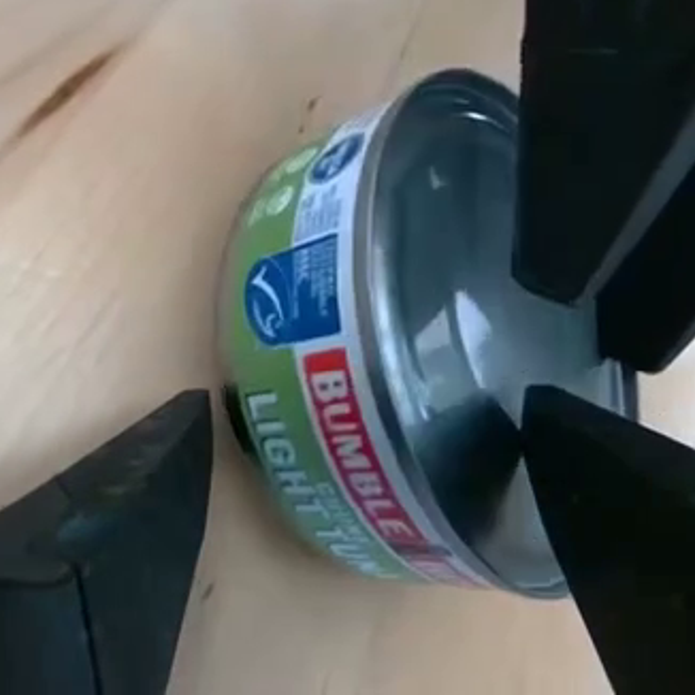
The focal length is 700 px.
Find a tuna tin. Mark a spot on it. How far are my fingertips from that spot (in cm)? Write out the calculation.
Where the fingertips would meet: pixel (361, 428), depth ≈ 10.9 cm
Tuna tin: pixel (386, 335), depth ≈ 8.9 cm
Ahead = object depth - fingertip depth = 8.9 - 10.9 = -2.0 cm
Right of the fingertips ≈ 0.1 cm
Down from the fingertips ≈ -1.5 cm
Straight-line distance = sqrt(ahead^2 + right^2 + down^2) = sqrt((-2.0)^2 + 0.1^2 + (-1.5)^2) = 2.5 cm
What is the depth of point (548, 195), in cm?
10.0
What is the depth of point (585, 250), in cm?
10.1
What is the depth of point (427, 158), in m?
0.101
